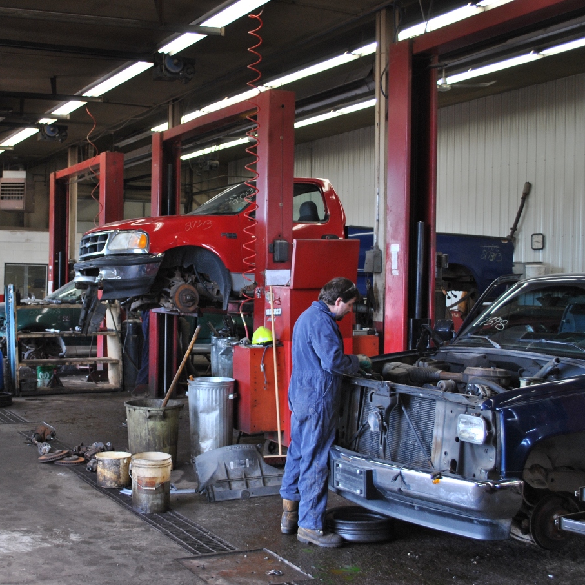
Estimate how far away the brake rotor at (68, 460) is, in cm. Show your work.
Edges: (54, 462), (85, 458)
Physical size ≈ 27.6 cm
Size in the image = √((85 − 54)² + (462 − 458)²) = 31 px
Focal length ≈ 870 px
Distance from the camera = focal length × physical size / size in the image = 870 × 27.6 / 31 = 774.6 cm
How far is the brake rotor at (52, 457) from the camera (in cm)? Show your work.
Edges: (38, 460), (70, 450)
Physical size ≈ 29.8 cm
Size in the image = √((70 − 38)² + (460 − 450)²) = 34 px
Distance from the camera = focal length × physical size / size in the image = 870 × 29.8 / 34 = 762.5 cm
